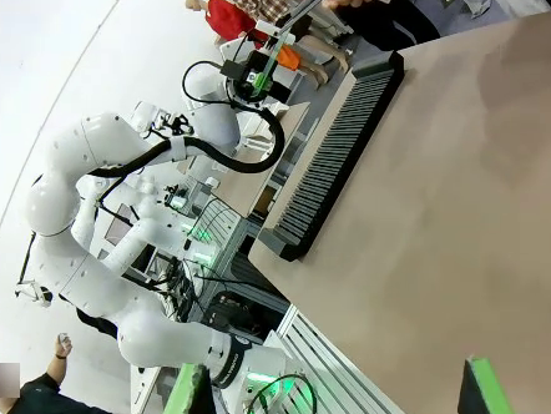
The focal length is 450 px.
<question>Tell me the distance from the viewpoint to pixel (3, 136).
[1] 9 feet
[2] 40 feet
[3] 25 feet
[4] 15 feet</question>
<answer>[4]</answer>
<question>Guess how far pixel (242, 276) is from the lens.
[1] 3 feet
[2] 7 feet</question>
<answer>[2]</answer>
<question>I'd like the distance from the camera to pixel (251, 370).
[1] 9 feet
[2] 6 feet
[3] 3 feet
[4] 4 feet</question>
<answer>[3]</answer>
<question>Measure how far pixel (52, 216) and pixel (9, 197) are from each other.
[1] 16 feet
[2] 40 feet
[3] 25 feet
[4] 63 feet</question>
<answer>[1]</answer>
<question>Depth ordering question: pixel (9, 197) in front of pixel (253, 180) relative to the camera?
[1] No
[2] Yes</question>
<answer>[1]</answer>
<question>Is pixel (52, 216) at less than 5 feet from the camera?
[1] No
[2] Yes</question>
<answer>[2]</answer>
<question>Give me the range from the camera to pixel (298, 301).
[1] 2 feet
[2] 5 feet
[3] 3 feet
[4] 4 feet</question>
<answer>[3]</answer>
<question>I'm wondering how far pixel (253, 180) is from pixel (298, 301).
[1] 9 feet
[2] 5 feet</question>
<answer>[2]</answer>
